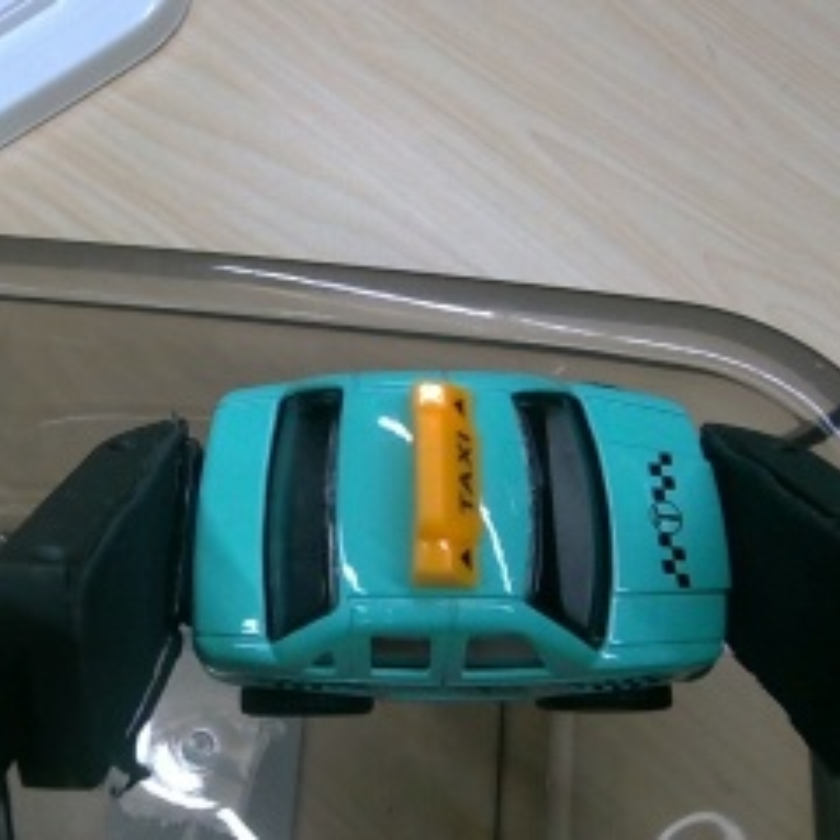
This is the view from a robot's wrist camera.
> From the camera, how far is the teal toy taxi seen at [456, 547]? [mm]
Roughly 77 mm from the viewpoint.
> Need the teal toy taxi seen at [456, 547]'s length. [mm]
My estimate is 58 mm.
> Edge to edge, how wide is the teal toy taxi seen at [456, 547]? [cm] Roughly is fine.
Best guess: 4 cm.
